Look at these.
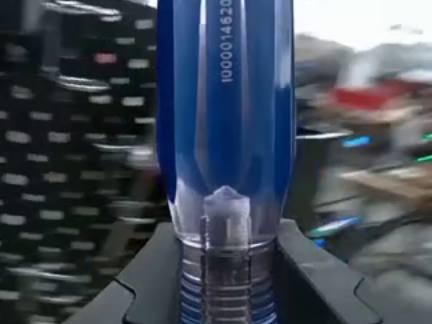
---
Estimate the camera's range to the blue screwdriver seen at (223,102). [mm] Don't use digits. Eighty-six millimetres.
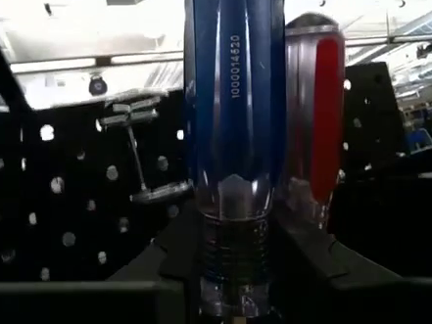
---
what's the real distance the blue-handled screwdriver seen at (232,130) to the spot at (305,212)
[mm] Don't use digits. Forty-two millimetres.
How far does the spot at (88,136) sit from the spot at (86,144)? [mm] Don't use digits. Four millimetres.
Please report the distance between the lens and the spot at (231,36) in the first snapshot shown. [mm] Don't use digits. Eighty-five millimetres.
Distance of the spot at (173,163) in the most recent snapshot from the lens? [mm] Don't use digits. One hundred sixty-six millimetres.
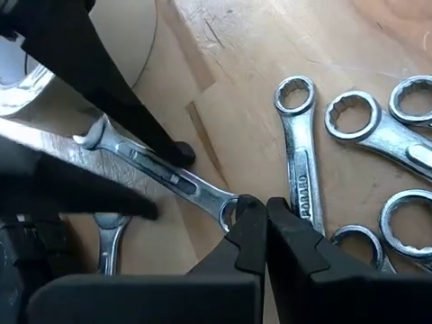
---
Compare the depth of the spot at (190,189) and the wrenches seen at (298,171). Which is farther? The spot at (190,189).
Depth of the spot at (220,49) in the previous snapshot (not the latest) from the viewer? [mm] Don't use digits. Eighty millimetres.
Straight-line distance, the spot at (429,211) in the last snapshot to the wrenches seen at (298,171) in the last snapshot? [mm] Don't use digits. Forty-three millimetres.
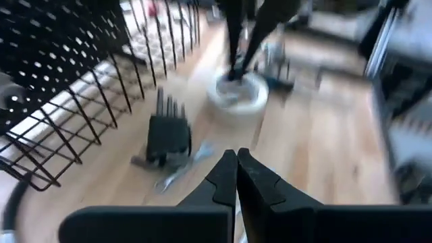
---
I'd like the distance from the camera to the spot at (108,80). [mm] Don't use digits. Four hundred twenty-two millimetres.
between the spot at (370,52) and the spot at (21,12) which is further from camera The spot at (370,52).
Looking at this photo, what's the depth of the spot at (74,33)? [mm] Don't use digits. Three hundred forty-five millimetres.
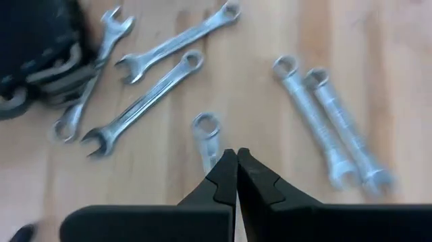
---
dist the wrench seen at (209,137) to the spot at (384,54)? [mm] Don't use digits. One hundred sixty-three millimetres.
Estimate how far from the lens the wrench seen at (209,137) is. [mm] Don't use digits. One hundred sixty-five millimetres.
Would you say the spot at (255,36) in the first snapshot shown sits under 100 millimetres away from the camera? Yes.
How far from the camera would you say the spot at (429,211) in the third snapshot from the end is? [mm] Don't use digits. Eighty-five millimetres.
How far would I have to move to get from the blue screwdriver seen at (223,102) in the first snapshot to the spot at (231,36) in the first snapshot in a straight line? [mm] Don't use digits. Thirteen millimetres.
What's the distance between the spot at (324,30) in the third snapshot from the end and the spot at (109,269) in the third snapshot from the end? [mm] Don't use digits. One hundred forty-two millimetres.
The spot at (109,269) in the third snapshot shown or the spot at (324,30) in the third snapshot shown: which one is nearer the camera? The spot at (324,30) in the third snapshot shown.
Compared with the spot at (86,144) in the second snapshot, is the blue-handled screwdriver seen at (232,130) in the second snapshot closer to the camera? Yes.
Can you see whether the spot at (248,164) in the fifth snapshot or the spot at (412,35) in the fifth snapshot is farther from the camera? The spot at (412,35) in the fifth snapshot.
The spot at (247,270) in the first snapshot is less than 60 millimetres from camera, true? No.
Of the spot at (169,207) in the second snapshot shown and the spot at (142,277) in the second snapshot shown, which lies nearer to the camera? The spot at (142,277) in the second snapshot shown.
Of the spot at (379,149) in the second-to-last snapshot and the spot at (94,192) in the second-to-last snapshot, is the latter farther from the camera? No.
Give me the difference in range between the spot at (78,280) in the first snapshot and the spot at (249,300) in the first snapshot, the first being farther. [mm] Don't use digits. Two hundred millimetres.
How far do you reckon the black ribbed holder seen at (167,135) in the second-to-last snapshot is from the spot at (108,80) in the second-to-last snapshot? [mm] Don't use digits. One hundred ninety-six millimetres.
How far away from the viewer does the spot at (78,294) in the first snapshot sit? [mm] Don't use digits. Two hundred ninety-two millimetres.
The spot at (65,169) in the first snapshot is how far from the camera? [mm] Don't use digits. Two hundred sixty-two millimetres.
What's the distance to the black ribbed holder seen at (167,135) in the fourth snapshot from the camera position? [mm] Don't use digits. Three hundred twenty-five millimetres.
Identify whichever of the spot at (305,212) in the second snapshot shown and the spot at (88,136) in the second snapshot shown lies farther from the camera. The spot at (88,136) in the second snapshot shown.
